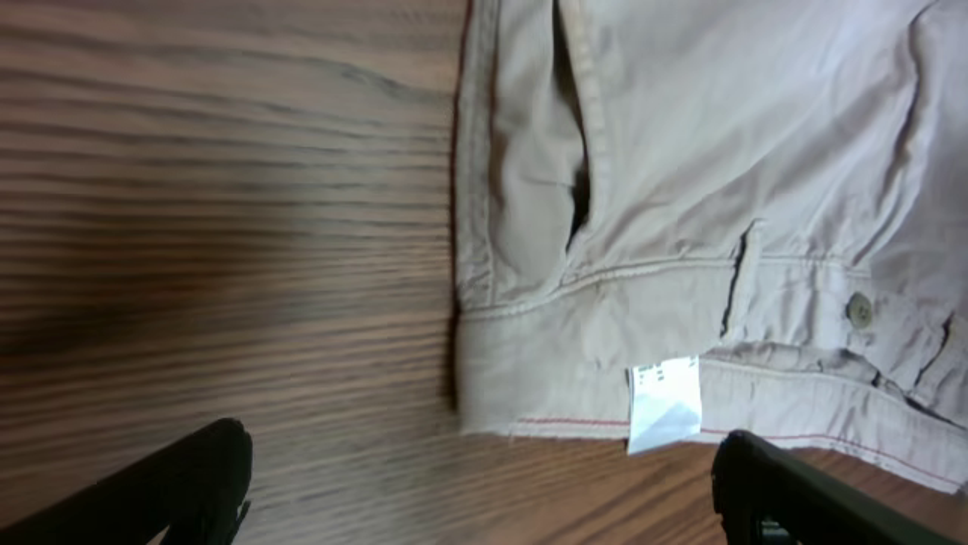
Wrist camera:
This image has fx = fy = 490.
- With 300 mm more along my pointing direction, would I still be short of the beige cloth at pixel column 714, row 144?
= no
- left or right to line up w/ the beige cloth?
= right
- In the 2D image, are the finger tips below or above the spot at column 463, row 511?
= above
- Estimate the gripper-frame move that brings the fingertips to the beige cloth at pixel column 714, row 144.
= right by 99 mm / up by 30 mm / forward by 142 mm
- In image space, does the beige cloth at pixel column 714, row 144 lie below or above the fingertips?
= above
